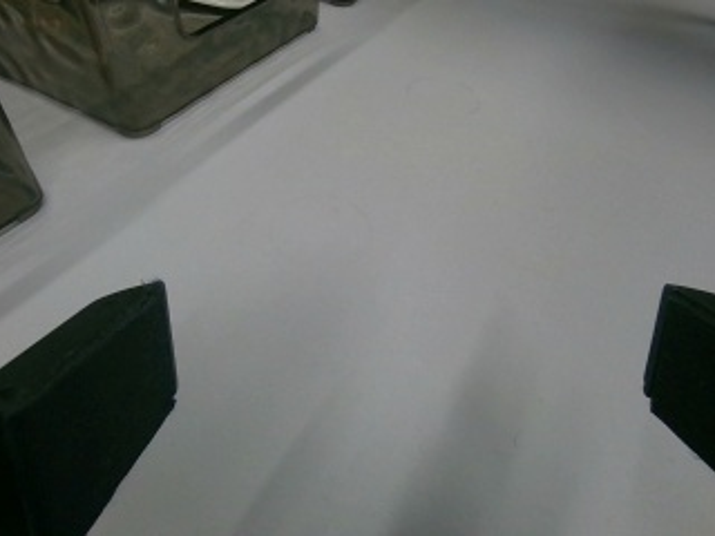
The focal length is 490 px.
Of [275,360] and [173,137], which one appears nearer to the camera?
[275,360]

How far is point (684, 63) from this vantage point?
316mm

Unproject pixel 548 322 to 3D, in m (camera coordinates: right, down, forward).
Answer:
(0.069, 0.020, 0.174)

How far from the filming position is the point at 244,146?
0.220 m

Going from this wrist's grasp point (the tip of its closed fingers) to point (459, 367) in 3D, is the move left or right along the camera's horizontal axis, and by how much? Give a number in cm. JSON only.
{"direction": "right", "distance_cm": 2.2}

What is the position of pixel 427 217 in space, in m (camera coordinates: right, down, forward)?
(0.029, -0.021, 0.201)

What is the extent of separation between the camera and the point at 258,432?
0.457 feet

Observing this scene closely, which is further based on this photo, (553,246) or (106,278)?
(553,246)

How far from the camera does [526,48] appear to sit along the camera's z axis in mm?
308

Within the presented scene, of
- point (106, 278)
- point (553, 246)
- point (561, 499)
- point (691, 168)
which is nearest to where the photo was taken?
point (561, 499)

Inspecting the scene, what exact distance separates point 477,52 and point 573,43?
7.5cm

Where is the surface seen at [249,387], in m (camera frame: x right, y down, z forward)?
(-0.033, 0.036, 0.148)

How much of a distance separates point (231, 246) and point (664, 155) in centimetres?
22.3

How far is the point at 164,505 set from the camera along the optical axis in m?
0.125

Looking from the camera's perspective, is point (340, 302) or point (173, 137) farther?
point (173, 137)

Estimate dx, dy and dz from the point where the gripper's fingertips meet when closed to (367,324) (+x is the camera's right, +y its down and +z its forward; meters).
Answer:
(-0.008, 0.012, 0.052)

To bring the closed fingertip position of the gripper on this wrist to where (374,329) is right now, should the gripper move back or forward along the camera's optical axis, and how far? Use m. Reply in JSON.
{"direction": "forward", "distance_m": 0.052}

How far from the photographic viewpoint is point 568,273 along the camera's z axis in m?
0.189

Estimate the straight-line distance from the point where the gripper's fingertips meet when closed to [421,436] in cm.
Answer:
5.2

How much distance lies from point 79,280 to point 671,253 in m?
0.231

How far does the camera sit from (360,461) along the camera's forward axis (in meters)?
0.137

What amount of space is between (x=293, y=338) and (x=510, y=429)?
74mm

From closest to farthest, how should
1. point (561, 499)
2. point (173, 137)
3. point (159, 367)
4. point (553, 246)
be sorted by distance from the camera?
point (159, 367) → point (561, 499) → point (553, 246) → point (173, 137)

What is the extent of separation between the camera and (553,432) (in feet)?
0.485

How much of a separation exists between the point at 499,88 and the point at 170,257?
7.98 inches

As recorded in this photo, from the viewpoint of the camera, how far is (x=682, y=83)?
0.298 metres
